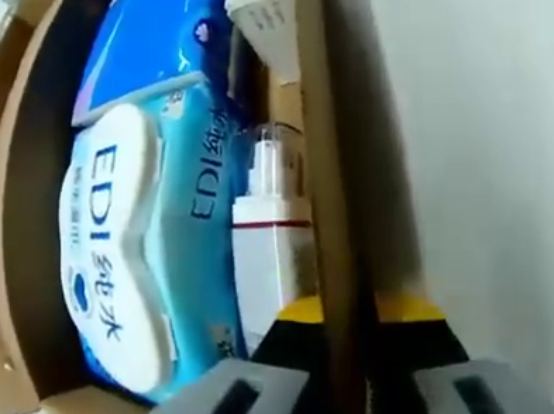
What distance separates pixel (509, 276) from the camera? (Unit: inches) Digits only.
4.4

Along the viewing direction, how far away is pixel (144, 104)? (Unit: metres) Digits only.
0.116

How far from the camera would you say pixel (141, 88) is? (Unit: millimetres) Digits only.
116

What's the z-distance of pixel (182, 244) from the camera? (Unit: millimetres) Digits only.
104

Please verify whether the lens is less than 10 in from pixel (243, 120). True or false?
True

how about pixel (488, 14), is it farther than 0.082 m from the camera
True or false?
True

